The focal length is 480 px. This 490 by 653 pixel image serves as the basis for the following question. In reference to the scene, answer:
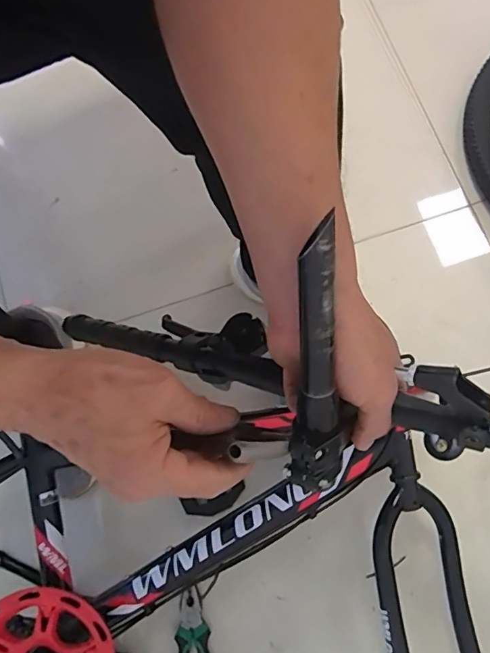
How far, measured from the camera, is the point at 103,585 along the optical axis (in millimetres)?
770

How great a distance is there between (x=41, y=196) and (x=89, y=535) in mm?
583

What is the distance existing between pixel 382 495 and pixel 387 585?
15.3cm

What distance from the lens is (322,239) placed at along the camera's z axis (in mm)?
251

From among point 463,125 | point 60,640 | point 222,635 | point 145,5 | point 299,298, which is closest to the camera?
point 299,298

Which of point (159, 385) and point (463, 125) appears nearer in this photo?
point (159, 385)

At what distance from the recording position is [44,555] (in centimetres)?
62.6

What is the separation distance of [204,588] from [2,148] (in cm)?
80.3

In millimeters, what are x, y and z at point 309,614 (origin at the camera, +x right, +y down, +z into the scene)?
(94, 410, 657)

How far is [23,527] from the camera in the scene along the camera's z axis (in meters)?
0.759

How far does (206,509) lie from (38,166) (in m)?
0.652

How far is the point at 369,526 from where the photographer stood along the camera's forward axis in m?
0.690

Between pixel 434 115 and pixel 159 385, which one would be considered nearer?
pixel 159 385

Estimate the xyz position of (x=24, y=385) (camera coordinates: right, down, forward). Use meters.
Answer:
(-0.112, 0.033, 0.271)

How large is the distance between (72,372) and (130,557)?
0.608 meters

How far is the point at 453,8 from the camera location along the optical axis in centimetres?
103.3

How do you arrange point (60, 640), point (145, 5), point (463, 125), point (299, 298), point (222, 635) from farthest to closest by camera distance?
1. point (463, 125)
2. point (222, 635)
3. point (60, 640)
4. point (145, 5)
5. point (299, 298)

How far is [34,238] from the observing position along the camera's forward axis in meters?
0.928

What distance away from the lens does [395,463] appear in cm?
57.8

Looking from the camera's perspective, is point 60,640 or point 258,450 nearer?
point 258,450

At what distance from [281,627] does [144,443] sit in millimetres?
537

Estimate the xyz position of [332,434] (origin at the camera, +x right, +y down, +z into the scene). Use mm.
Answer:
(60, 73, 313)

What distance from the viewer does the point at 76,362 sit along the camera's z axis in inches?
11.12
